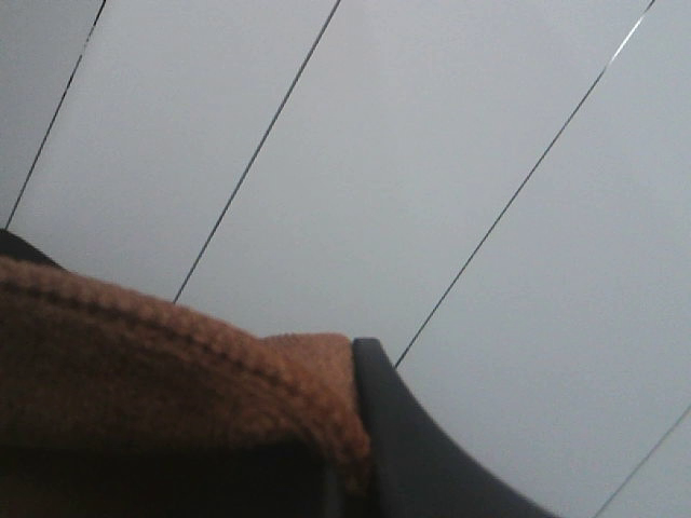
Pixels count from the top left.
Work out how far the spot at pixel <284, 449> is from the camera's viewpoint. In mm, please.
76
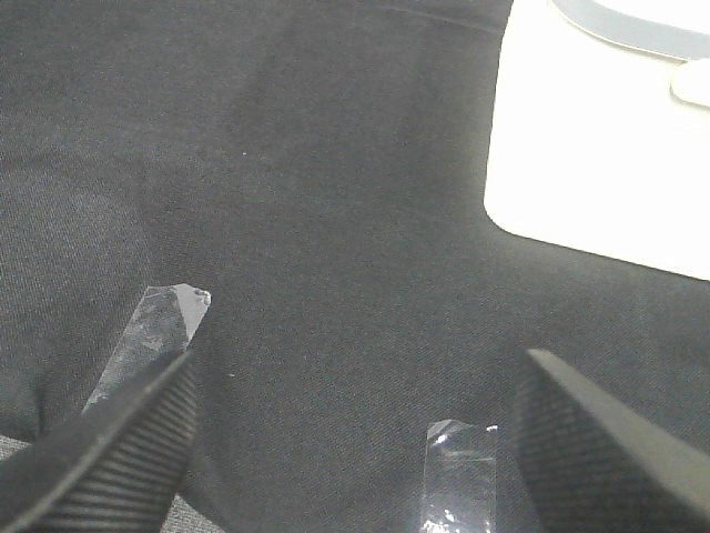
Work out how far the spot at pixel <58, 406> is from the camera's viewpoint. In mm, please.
349
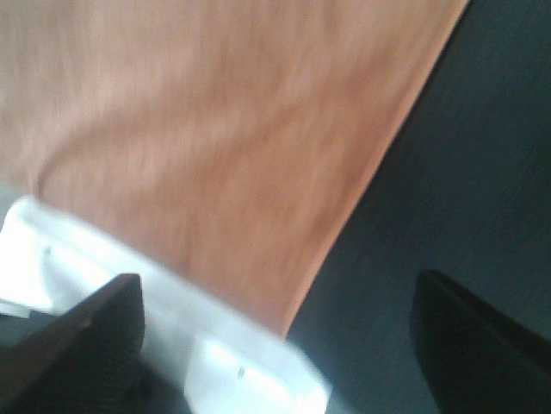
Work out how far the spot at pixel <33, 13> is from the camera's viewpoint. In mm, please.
265
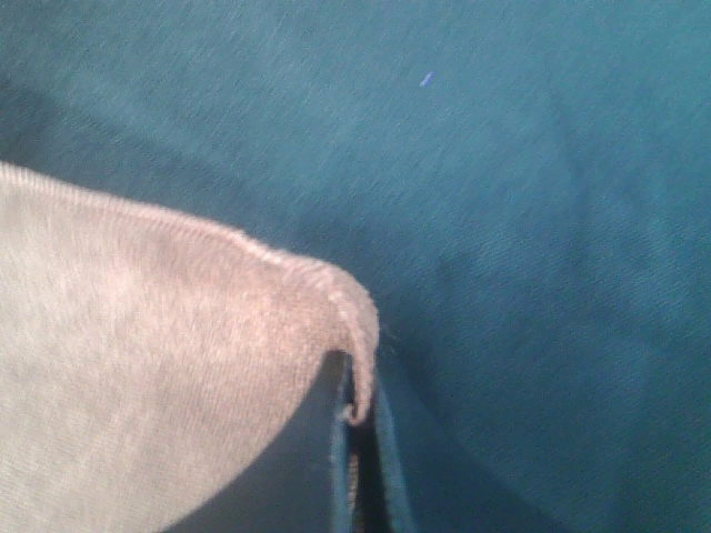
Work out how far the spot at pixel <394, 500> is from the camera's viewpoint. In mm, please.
68
